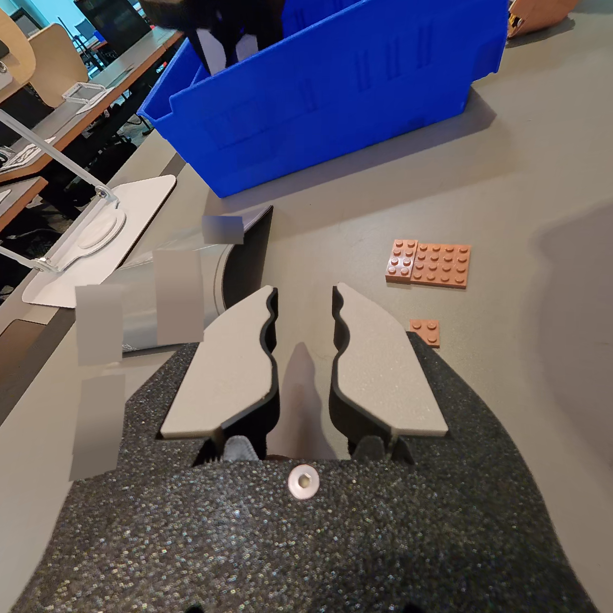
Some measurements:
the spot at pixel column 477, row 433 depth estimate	0.06 m
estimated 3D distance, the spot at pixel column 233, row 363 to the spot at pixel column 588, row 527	0.15 m
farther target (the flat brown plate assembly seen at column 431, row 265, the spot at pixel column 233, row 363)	the flat brown plate assembly seen at column 431, row 265
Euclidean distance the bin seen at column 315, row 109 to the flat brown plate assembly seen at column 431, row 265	0.17 m
